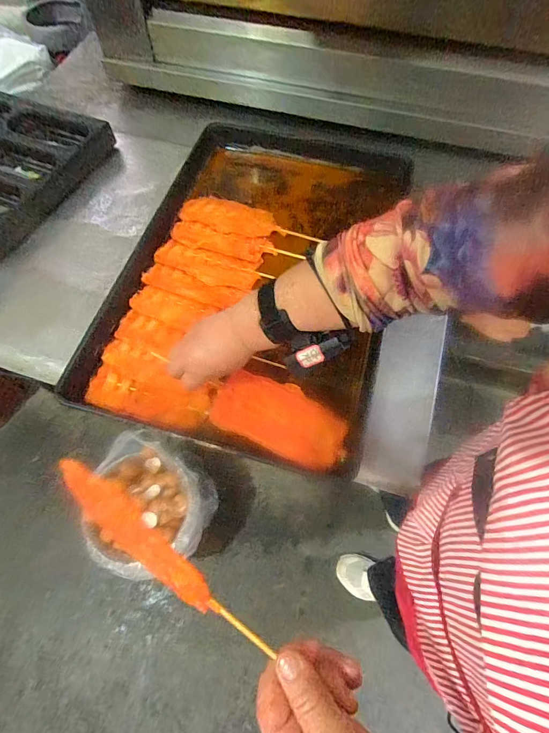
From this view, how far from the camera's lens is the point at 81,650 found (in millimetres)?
1039

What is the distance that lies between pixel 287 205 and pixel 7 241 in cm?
48.9

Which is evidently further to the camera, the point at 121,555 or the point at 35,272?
the point at 121,555

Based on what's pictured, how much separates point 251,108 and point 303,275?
712 millimetres

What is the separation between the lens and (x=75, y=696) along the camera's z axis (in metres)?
0.991

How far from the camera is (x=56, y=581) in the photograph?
1.096m

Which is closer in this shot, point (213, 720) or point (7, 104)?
point (7, 104)

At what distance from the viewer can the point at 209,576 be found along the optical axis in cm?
104.5

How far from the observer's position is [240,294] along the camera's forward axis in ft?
1.916

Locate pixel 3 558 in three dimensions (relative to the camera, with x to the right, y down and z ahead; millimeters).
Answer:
(-804, 570, 1096)

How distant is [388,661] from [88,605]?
0.862 metres

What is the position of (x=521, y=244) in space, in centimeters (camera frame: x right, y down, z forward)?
(14.8, -7.3, 22.1)

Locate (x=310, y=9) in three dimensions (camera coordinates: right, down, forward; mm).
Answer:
(67, -660, 683)

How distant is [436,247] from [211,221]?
47.4cm

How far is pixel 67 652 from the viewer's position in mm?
1035

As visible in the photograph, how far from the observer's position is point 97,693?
0.993 metres

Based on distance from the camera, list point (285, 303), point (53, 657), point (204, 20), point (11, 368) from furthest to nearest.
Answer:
point (53, 657), point (204, 20), point (11, 368), point (285, 303)

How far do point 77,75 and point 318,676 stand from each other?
1.254m

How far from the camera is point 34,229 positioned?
64.7 centimetres

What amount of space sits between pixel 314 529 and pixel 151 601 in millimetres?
514

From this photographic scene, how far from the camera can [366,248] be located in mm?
305

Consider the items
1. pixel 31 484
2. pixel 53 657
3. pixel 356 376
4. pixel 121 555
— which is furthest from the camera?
pixel 31 484

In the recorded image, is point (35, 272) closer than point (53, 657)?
Yes
